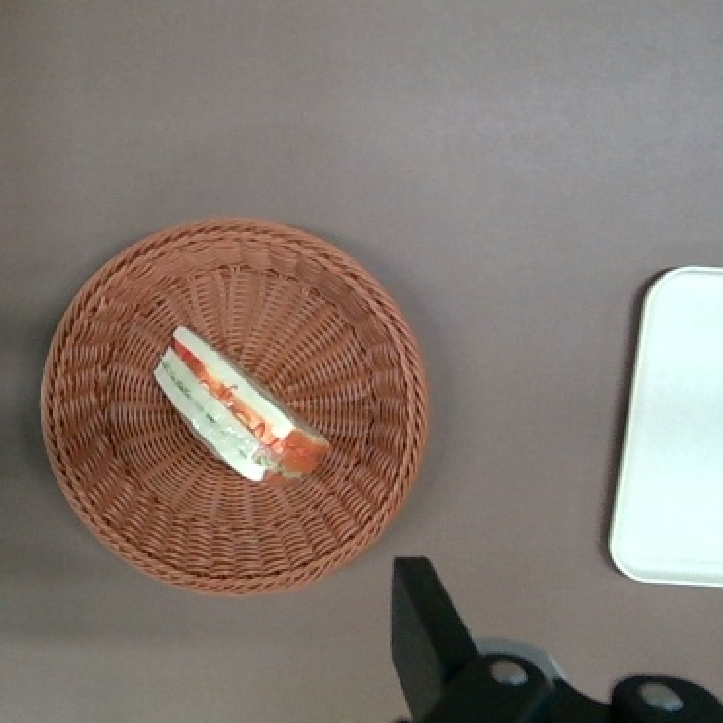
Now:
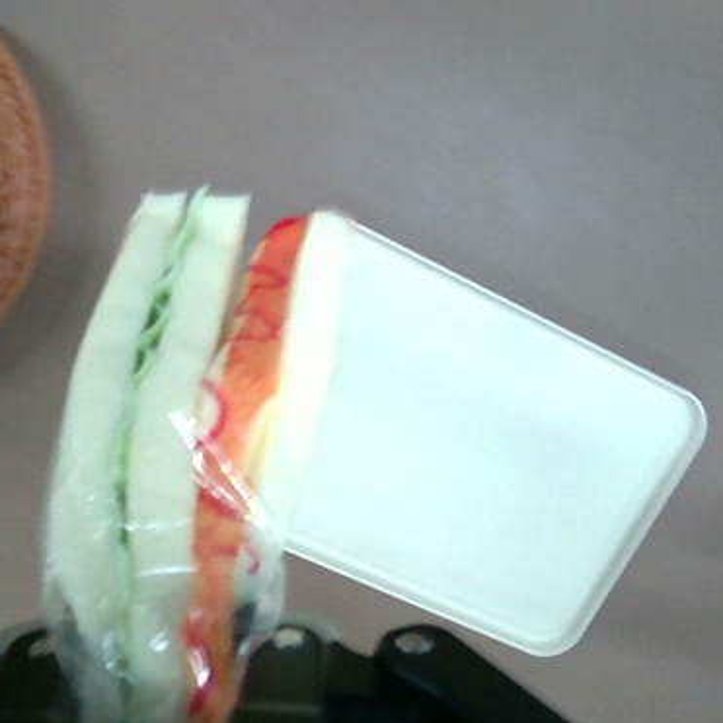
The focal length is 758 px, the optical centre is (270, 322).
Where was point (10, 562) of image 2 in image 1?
hidden
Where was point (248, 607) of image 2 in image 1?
on the gripper
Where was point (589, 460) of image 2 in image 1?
out of view
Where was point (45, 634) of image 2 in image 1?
on the gripper
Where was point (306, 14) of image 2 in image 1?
[570, 106]
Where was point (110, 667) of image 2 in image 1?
moved
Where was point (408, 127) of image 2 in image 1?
[702, 164]
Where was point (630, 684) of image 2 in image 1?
out of view
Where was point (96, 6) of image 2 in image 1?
[383, 179]
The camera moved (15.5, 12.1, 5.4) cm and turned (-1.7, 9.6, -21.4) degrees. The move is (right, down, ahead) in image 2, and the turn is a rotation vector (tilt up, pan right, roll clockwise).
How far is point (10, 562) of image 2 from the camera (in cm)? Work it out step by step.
Same point in image 1: hidden, so can't triangulate
Estimated depth: about 62.0 cm
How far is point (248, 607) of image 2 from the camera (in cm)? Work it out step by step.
Same point in image 1: it moves with the camera, so can't triangulate
Estimated depth: about 11.0 cm
